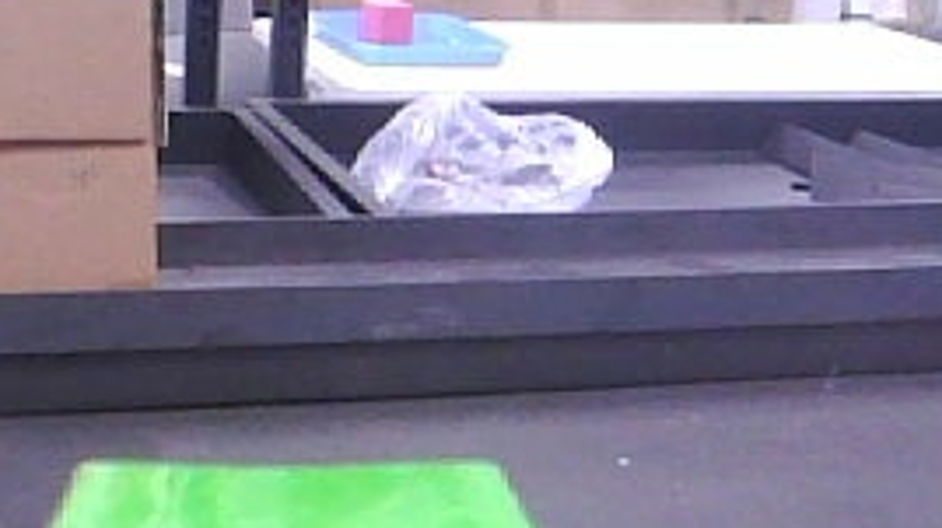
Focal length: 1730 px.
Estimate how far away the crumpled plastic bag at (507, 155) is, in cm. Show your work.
Actual size ~ 25.9 cm
Opposite edges: (358, 155), (611, 155)
Size in the image = 611 - 358 = 253 px
Depth = focal length * actual size / size in the image = 1730 * 25.9 / 253 = 177.1 cm
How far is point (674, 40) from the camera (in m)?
2.536
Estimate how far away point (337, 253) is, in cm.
125.2
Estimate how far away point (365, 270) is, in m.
1.244
